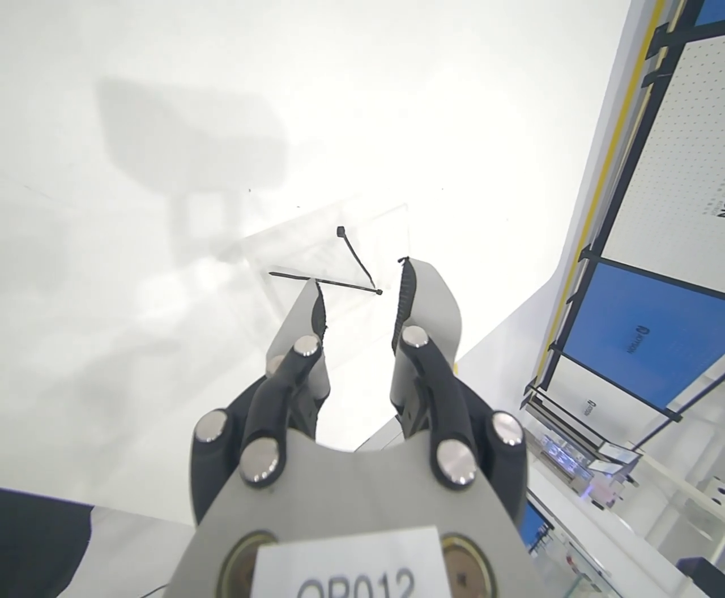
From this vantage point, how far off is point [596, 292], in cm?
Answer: 225 cm
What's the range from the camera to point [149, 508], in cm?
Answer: 19 cm
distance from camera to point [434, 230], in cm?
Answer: 23 cm
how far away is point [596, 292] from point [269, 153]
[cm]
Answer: 298 cm
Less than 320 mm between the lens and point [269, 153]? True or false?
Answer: true
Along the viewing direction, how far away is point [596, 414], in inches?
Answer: 111 in
